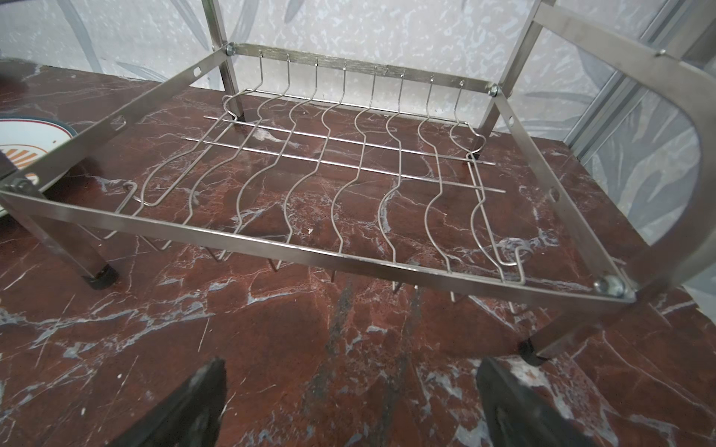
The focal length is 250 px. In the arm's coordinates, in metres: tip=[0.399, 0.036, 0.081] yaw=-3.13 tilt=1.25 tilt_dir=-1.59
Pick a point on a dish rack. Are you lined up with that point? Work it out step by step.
Dish rack: at (635, 283)
Spot straight below the gripper: (340, 412)
Gap right in the image ~ 0.129 m
Gap up in the image ~ 0.033 m
Image right, in the arm's axes = (cos(yaw), sin(yaw)) = (cos(-3.13), sin(-3.13)) = (-1.000, -0.012)
Image up, in the arm's axes = (-sin(yaw), cos(yaw)) = (0.012, -1.000)
Move = gap right * image right + gap up * image up = 0.129 * (-1.000, -0.012) + 0.033 * (0.012, -1.000) = (-0.129, -0.035) m
Goal = tip + move = (0.399, 0.036) + (-0.129, -0.035) = (0.270, 0.001) m
Distance to move = sqrt((-0.129)**2 + (-0.035)**2) = 0.134 m
Lined up (within 0.02 m)? 0.134 >= 0.02, so no
